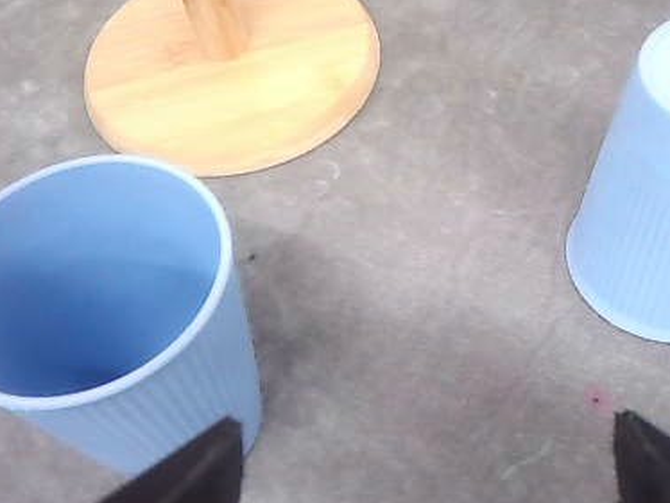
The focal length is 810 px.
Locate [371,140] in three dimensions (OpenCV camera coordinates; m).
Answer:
(0.018, -0.054, 0.392)

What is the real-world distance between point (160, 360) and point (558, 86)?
10.33 inches

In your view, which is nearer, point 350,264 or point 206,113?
point 350,264

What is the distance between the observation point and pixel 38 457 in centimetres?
32.3

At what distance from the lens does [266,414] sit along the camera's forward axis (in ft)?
1.046

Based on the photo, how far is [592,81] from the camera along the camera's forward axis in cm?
39.4

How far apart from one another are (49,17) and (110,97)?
0.321 ft

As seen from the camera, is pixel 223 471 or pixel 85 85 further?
pixel 85 85

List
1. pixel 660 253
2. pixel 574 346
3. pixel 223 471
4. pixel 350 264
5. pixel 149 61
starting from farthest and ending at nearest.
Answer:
1. pixel 149 61
2. pixel 350 264
3. pixel 574 346
4. pixel 660 253
5. pixel 223 471

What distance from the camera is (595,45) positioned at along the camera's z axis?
1.337ft

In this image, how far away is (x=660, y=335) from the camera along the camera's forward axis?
0.307 metres

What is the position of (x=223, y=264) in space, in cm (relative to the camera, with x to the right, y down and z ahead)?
(-3.1, 0.3, 23.0)

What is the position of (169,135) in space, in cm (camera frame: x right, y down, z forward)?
(-7.8, -5.5, 39.7)

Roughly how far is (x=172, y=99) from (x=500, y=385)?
0.703 ft

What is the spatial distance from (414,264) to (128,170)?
13.6cm

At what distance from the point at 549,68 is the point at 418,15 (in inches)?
3.20

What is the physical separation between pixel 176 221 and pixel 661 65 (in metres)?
0.162

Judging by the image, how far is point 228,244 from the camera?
232 millimetres

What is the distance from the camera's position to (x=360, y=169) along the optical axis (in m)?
0.382

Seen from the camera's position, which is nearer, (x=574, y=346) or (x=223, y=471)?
(x=223, y=471)

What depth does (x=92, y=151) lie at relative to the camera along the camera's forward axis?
1.355 feet

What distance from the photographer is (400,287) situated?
0.342m

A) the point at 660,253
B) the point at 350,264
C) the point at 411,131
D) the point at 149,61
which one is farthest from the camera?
the point at 149,61
